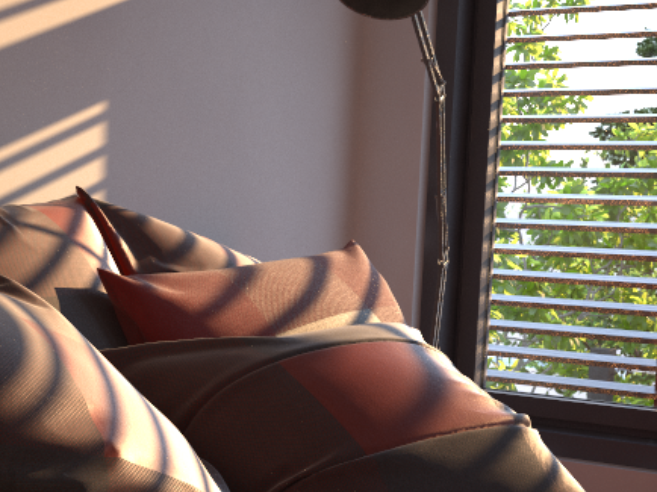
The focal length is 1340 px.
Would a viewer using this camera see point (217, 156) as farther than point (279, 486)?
Yes

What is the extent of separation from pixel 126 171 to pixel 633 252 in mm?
1386

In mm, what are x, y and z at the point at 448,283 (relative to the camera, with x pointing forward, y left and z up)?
(3681, -323, -105)

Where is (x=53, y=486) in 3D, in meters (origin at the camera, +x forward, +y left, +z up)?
(1.43, 0.30, -0.26)

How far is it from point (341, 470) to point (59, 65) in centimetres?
122

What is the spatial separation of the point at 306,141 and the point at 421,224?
1.34 feet

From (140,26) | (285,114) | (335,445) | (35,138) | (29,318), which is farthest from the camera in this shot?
(285,114)

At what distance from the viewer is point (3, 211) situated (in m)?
2.20

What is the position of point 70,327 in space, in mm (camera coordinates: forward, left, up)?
(1807, 352, -111)

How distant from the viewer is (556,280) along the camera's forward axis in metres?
3.62

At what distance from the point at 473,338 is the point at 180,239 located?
1344 mm

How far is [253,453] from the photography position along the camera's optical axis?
6.07ft

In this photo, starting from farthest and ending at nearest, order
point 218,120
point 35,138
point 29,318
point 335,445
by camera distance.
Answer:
point 218,120
point 35,138
point 335,445
point 29,318

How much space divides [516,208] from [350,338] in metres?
1.69

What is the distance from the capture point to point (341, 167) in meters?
3.65

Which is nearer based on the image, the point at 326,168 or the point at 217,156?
the point at 217,156

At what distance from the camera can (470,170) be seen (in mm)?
3696

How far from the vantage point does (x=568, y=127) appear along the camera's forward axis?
361 centimetres

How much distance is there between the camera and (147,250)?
2.49m

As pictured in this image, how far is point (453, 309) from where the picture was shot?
3.72 metres

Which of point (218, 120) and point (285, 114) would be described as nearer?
point (218, 120)

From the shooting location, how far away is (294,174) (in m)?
3.44

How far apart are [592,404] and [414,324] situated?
0.51m
